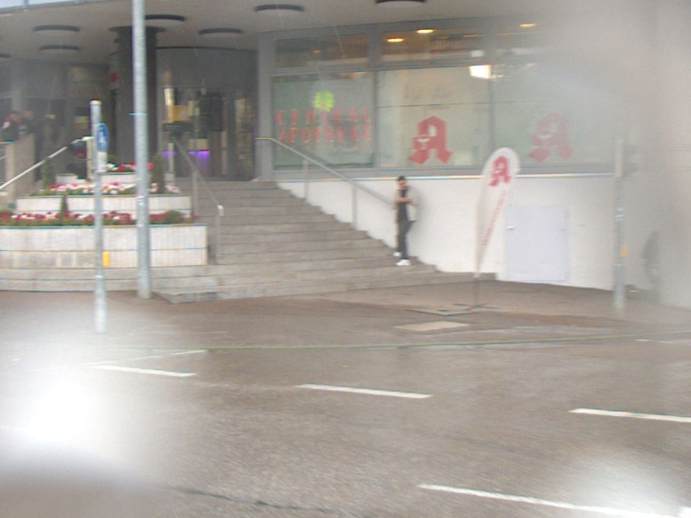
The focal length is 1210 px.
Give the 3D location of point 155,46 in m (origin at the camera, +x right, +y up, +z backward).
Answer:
(-3.97, 4.24, -25.11)

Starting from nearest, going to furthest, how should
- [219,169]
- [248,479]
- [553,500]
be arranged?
1. [553,500]
2. [248,479]
3. [219,169]

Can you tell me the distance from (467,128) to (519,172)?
403 cm

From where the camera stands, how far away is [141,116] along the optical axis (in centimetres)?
2064

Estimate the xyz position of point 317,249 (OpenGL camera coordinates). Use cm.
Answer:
(-55, 18, -2420)

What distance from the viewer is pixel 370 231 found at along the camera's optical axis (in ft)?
83.2

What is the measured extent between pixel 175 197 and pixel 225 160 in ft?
26.0

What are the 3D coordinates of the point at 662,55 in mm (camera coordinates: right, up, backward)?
(5778, 3533, -21883)

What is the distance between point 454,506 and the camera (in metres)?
6.75

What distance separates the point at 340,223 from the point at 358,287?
280 cm

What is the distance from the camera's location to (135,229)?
22.3 meters

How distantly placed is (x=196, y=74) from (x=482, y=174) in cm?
767

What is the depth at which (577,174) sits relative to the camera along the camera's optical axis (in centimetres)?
2409

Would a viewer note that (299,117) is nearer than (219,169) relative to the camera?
Yes

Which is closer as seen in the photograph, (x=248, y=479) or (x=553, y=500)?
(x=553, y=500)

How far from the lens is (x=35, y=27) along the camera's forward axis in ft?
79.6

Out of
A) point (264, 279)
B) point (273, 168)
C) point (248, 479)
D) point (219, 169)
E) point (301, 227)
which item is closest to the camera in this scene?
point (248, 479)

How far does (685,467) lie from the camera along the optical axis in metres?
7.80

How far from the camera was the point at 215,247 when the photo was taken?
2313 centimetres

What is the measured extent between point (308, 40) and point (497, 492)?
19.6 meters

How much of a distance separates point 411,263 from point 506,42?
4.69 metres

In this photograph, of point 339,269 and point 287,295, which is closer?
point 287,295

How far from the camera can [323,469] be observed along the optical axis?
7.90 metres
